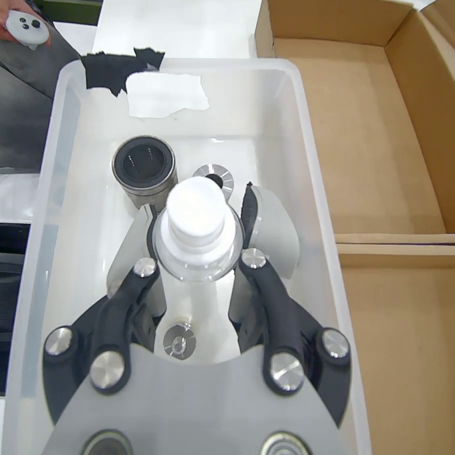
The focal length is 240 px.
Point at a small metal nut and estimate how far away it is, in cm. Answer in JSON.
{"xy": [180, 343], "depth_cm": 21.5}
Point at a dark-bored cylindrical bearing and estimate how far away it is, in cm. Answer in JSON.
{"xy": [143, 166], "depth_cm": 22.8}
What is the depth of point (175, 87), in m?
0.215
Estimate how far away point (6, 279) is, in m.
0.504
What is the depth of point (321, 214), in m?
0.161
